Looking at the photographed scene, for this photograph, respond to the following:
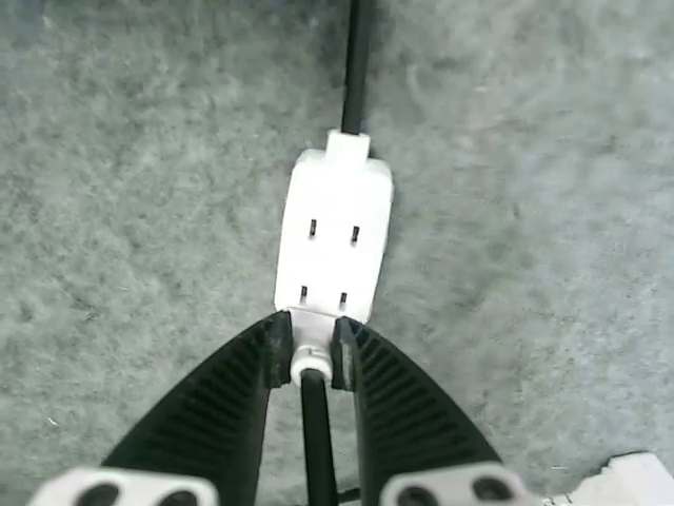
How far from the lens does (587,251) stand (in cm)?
16.1

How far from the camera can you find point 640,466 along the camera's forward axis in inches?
7.91

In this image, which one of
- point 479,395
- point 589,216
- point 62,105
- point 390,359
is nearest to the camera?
point 390,359

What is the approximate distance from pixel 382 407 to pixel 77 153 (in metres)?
0.112

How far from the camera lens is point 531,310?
170mm

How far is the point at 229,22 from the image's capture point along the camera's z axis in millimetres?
125

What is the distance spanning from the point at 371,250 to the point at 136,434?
3.11 inches

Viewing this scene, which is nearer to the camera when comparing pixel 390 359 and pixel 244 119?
pixel 390 359

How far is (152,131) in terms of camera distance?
0.136 metres

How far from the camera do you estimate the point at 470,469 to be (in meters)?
0.076

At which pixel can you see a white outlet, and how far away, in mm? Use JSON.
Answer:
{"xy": [335, 237], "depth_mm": 139}

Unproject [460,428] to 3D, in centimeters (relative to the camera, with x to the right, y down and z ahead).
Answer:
(2.1, 3.2, 8.7)

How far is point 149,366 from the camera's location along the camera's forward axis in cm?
17.2

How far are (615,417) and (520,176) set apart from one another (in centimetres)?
12.0

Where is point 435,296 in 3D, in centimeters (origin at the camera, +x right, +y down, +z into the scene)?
(3.1, 1.5, 16.5)

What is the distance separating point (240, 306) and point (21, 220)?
7.1 cm

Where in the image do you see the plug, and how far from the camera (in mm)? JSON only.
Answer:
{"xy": [313, 357], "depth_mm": 117}

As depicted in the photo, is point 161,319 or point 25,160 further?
point 161,319

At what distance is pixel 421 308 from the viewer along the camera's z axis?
167mm
